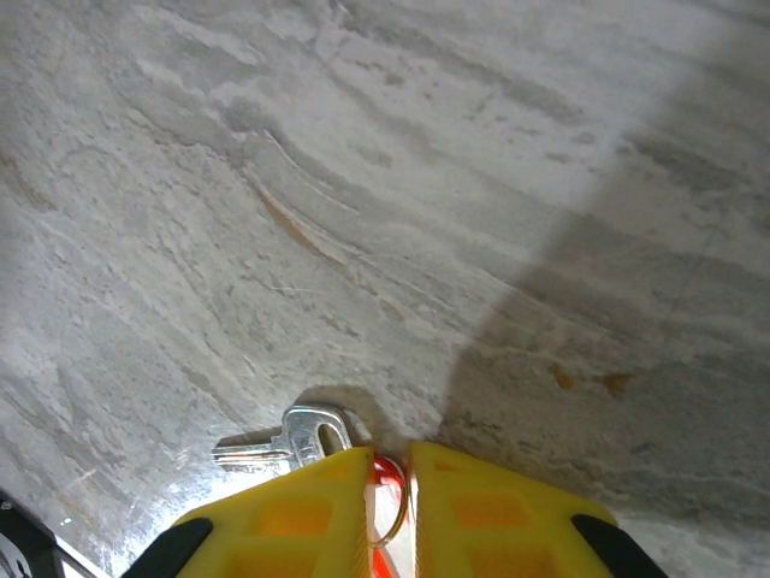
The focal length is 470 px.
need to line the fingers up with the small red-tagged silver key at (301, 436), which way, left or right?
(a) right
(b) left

b

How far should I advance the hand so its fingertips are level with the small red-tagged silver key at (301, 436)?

0.6in

